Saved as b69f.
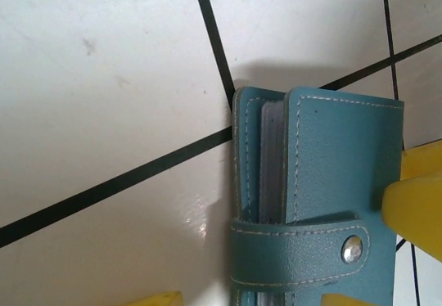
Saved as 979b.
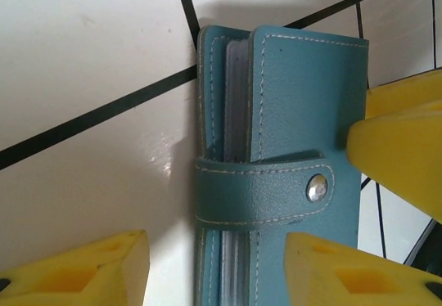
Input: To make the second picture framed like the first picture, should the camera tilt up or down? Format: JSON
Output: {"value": "up"}
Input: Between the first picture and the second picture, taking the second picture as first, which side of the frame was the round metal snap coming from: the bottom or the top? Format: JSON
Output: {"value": "the top"}
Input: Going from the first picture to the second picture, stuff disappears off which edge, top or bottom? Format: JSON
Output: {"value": "top"}
